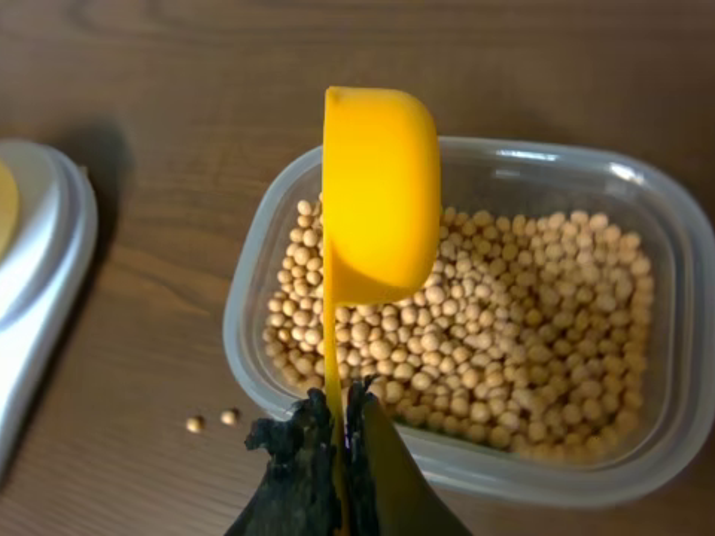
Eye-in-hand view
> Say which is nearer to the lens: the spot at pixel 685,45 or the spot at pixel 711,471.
The spot at pixel 711,471
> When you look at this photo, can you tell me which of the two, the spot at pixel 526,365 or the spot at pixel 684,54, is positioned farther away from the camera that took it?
The spot at pixel 684,54
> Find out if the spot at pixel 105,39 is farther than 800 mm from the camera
No
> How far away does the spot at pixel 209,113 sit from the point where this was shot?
326 mm
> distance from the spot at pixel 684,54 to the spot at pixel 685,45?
6 mm
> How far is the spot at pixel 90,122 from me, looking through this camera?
356 mm
